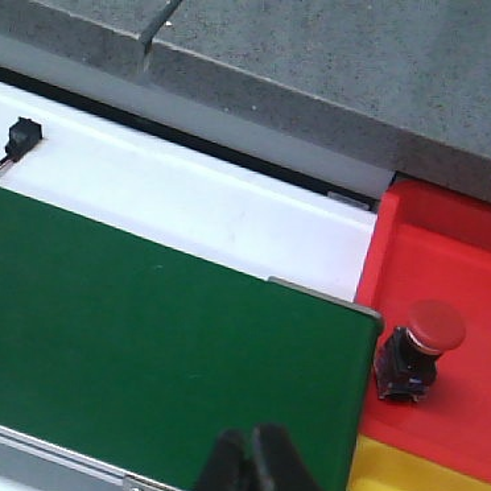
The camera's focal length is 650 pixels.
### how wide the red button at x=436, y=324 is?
3.6 cm

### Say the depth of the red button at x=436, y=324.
40.5 cm

